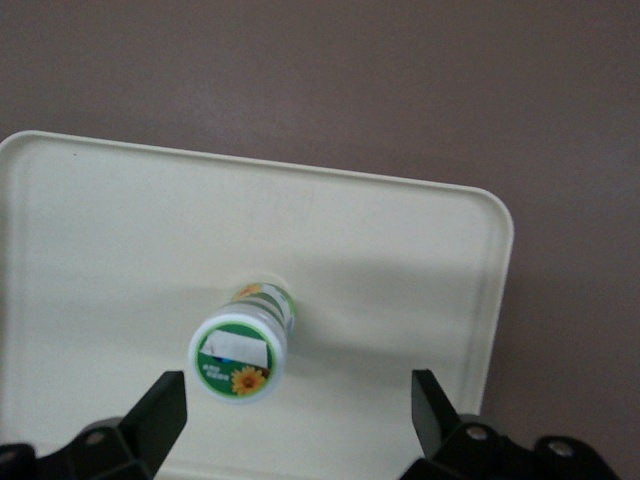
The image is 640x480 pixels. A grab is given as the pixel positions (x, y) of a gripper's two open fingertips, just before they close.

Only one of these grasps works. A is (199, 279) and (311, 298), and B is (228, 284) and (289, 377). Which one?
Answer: B

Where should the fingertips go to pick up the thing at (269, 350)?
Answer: [[194, 309], [300, 368]]

